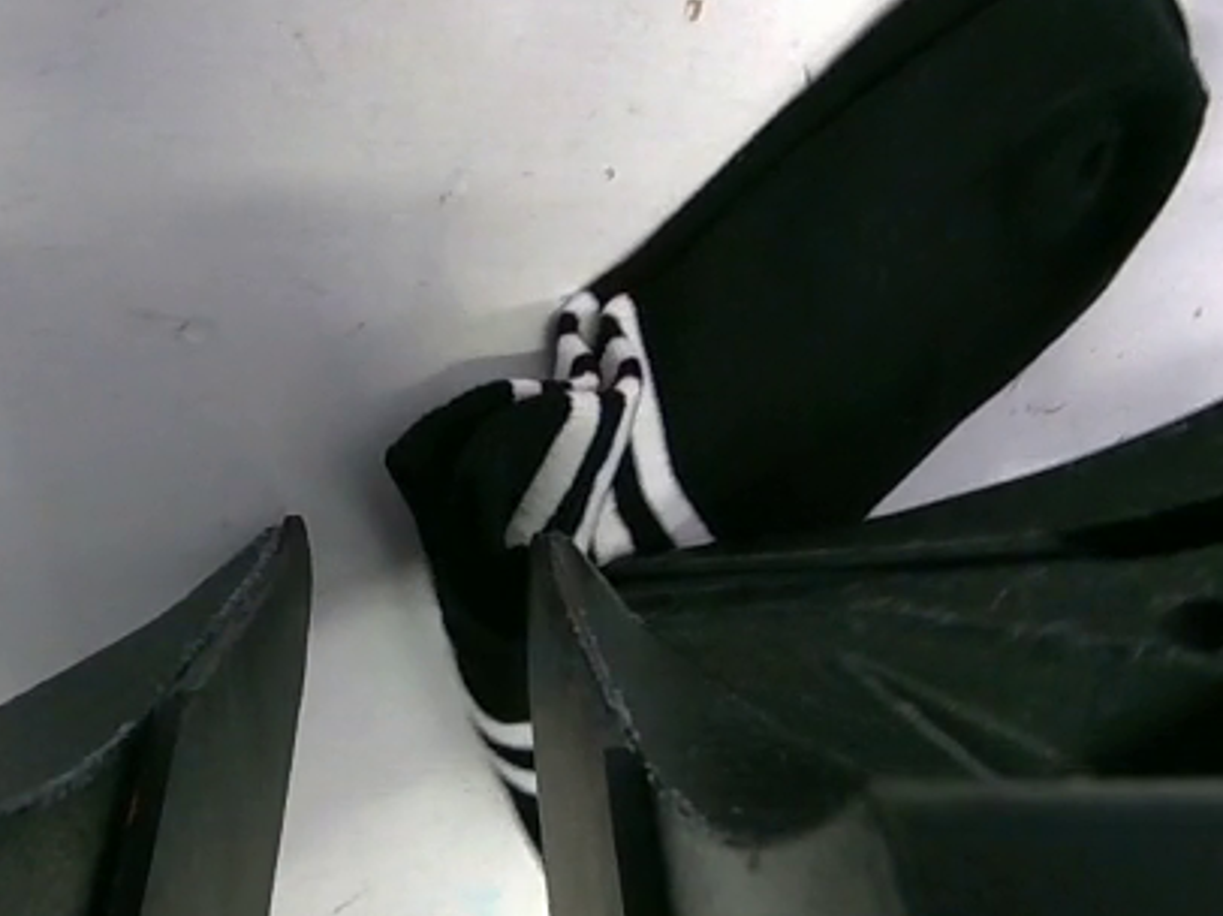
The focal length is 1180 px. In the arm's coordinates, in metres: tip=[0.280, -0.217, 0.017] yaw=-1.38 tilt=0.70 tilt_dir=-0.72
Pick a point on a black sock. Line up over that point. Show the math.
Black sock: at (941, 203)
Where the gripper would land: (369, 514)
Gap right in the image ≈ 0.098 m
Gap up in the image ≈ 0.030 m
Image right, in the arm's axes = (cos(yaw), sin(yaw)) = (cos(-1.38), sin(-1.38)) = (0.190, -0.982)
Image up, in the arm's axes = (-sin(yaw), cos(yaw)) = (0.982, 0.190)
Move = gap right · image right + gap up · image up = 0.098 · (0.190, -0.982) + 0.030 · (0.982, 0.190) = (0.048, -0.091) m
New position = tip + move = (0.280, -0.217) + (0.048, -0.091) = (0.328, -0.308) m
Length of the move = √(0.048² + (-0.091)²) = 0.103 m
Lined up before moving (within 0.02 m)? 0.103 ≥ 0.02, so no
